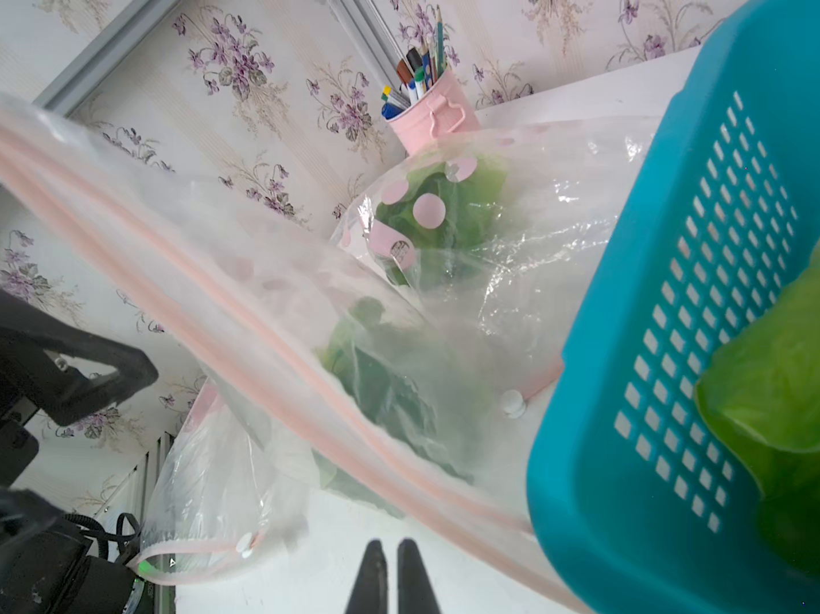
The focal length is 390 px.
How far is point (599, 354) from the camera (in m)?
0.125
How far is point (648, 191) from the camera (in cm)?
15.3
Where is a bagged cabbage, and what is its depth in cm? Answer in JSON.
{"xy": [817, 390], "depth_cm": 10.9}
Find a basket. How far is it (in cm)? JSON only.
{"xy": [775, 122], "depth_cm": 18.5}
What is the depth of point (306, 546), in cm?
31.0
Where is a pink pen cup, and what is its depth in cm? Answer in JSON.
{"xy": [442, 116], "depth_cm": 43.8}
